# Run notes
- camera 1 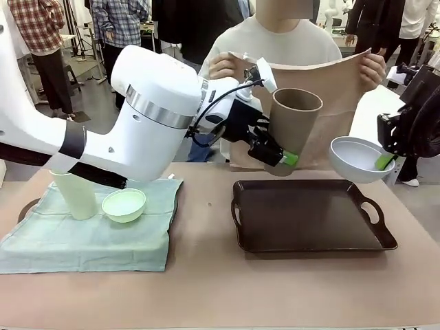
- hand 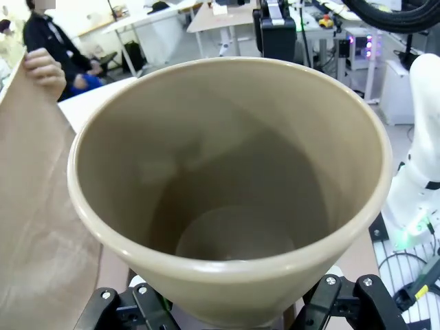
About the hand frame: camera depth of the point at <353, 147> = 9cm.
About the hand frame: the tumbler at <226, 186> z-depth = 15cm.
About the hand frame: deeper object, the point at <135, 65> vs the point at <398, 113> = The point at <135, 65>.
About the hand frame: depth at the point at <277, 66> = 11cm.
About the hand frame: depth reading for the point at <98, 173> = 8cm.
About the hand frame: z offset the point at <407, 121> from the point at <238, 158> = 160cm.
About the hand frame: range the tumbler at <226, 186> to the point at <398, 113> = 220cm.
